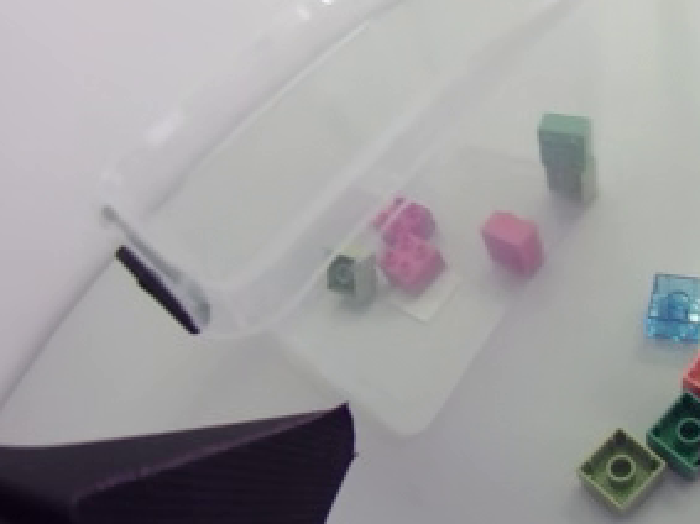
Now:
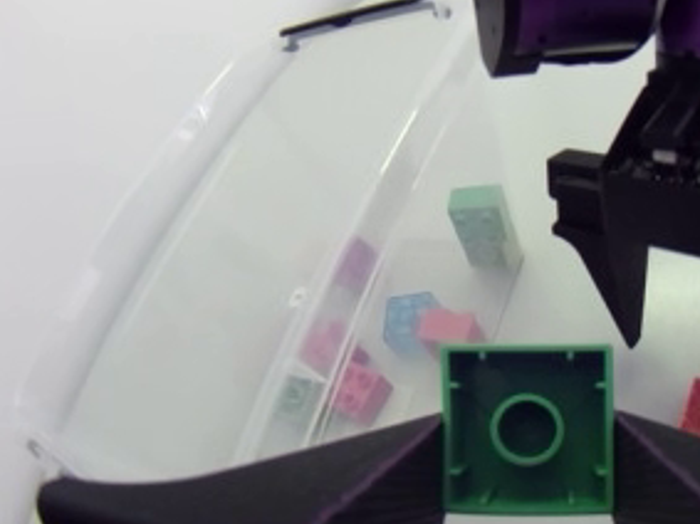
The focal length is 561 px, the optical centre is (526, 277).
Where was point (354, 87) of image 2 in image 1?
[487, 1]
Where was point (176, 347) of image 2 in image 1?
[262, 178]
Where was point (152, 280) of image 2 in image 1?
[259, 113]
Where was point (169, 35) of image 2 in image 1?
out of view
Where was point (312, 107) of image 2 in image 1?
[445, 10]
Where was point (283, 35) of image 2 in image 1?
out of view
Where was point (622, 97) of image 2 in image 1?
out of view
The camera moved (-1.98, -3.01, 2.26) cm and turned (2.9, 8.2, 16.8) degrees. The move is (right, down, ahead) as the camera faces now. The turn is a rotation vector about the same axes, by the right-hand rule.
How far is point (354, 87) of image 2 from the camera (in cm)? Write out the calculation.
Same point in image 1: (487, 1)
Lens distortion: too large to triangulate
Depth ≈ 32.5 cm
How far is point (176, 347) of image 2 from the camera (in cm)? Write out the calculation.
Same point in image 1: (262, 178)
Lens distortion: too large to triangulate
Depth ≈ 27.5 cm
